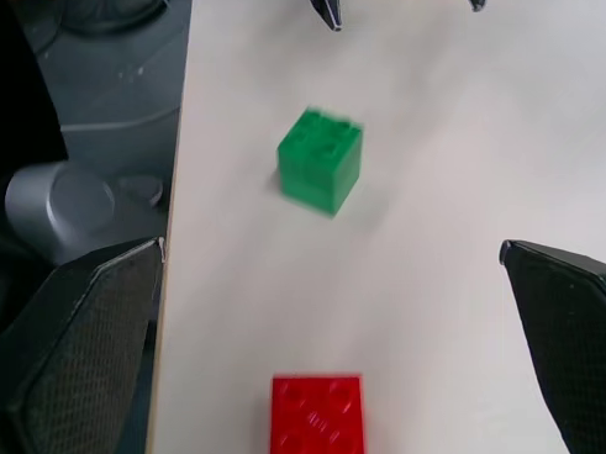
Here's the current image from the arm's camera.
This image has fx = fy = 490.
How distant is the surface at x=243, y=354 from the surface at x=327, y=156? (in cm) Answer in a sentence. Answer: The 3D distance between the surface at x=327, y=156 and the surface at x=243, y=354 comes to 9.4cm.
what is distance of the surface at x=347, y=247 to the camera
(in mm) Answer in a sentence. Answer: From the lens, the surface at x=347, y=247 is about 236mm away.
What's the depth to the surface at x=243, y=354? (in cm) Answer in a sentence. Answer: The estimated depth of the surface at x=243, y=354 from the camera is 20.7cm.
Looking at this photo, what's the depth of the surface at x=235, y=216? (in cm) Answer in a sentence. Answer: From the viewpoint of this photo, the surface at x=235, y=216 is 25.1cm away.
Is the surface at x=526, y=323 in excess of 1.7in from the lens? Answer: Yes
